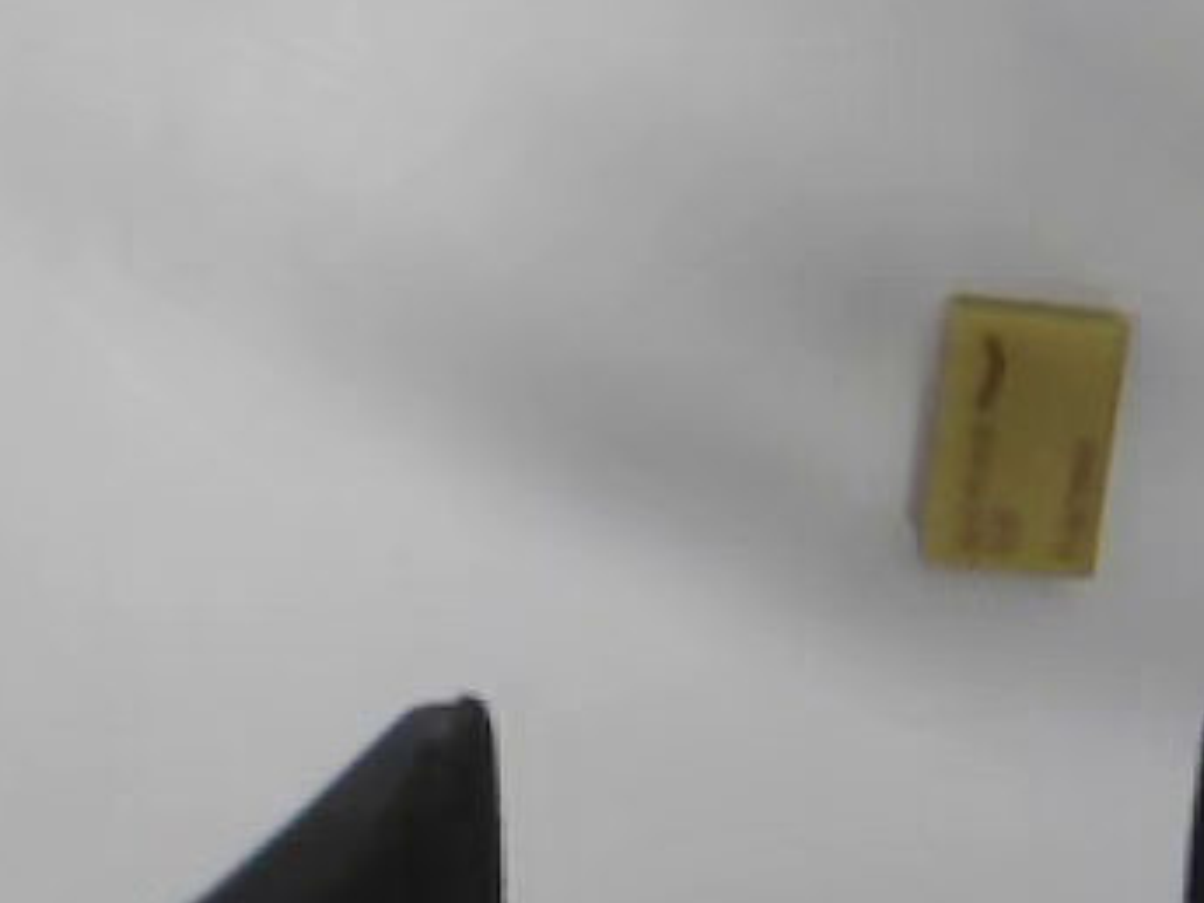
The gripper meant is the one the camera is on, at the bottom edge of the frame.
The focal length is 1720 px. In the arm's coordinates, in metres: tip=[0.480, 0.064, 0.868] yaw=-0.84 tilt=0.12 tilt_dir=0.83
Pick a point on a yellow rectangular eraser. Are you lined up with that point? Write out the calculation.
Yellow rectangular eraser: at (1027, 369)
Where the gripper would land: (841, 466)
Gap right in the image ~ 0.022 m
Gap up in the image ~ 0.015 m
Image right, in the arm's axes = (cos(yaw), sin(yaw)) = (cos(-0.84), sin(-0.84)) = (0.667, -0.745)
Image up, in the arm's axes = (-sin(yaw), cos(yaw)) = (0.745, 0.667)
Move = gap right * image right + gap up * image up = 0.022 * (0.667, -0.745) + 0.015 * (0.745, 0.667) = (0.026, -0.006) m
New position = tip + move = (0.480, 0.064) + (0.026, -0.006) = (0.506, 0.058) m
Length of the move = sqrt(0.026**2 + (-0.006)**2) = 0.027 m
Lined up (within 0.02 m)? 0.027 >= 0.02, so no
